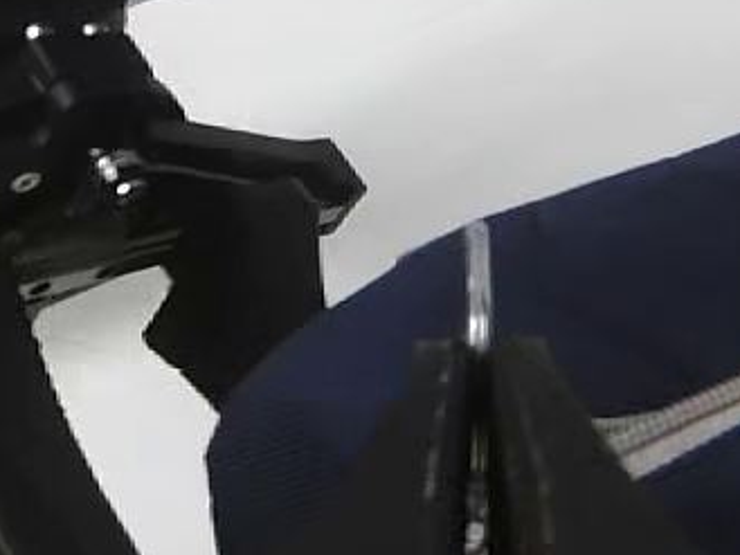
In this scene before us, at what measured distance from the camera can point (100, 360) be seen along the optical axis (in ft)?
1.847

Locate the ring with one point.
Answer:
(473,277)

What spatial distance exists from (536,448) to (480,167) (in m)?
0.491

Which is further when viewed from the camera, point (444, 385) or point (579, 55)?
point (579, 55)

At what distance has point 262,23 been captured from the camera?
0.744 m

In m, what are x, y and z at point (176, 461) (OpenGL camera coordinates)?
(-0.083, -0.079, -0.505)

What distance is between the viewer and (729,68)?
56.6 cm

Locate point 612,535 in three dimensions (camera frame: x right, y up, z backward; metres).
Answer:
(0.017, -0.019, -0.080)

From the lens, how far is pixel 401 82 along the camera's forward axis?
0.651 meters

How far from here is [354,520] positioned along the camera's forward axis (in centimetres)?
8.4

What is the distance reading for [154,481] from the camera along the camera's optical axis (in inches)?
19.72

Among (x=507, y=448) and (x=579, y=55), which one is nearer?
(x=507, y=448)

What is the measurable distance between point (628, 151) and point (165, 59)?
34.4cm

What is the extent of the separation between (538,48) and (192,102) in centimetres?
22.3

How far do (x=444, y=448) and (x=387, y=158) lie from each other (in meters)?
0.519

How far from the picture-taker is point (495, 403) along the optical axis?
0.101 metres

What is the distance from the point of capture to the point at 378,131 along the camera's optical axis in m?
0.626
